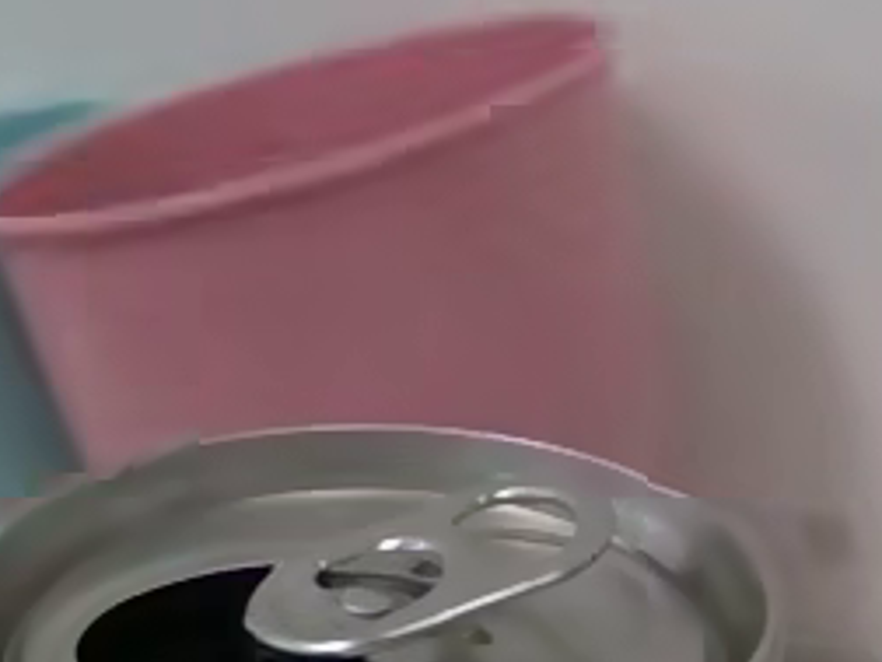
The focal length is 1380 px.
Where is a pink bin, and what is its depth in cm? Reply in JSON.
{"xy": [474, 222], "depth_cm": 28.2}
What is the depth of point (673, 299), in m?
0.409
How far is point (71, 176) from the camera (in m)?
0.382
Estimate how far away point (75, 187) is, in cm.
38.3
